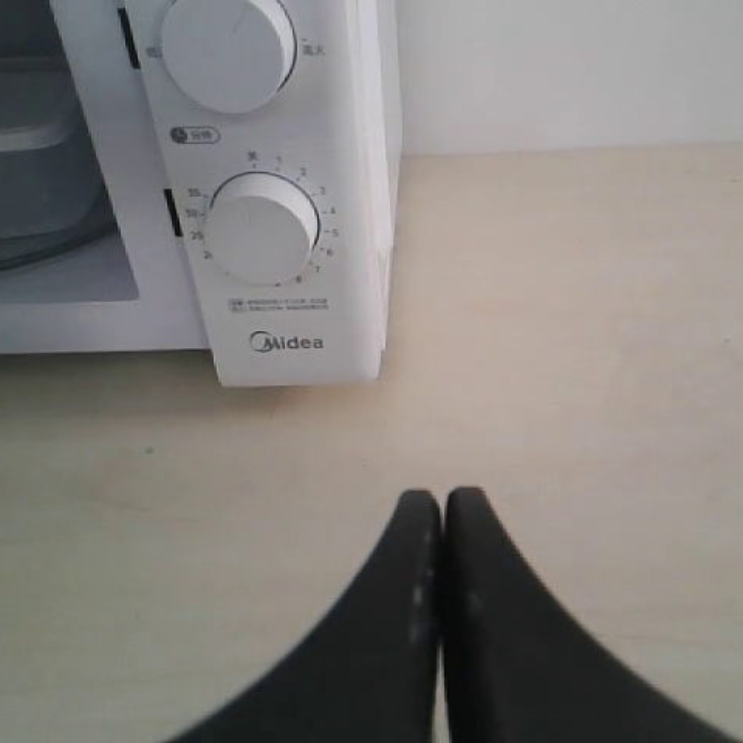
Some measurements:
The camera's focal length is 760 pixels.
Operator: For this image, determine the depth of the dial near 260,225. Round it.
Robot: 31 cm.
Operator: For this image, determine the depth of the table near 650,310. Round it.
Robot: 47 cm.
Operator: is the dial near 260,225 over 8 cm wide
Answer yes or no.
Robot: No.
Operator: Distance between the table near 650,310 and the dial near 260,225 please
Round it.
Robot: 26 cm.
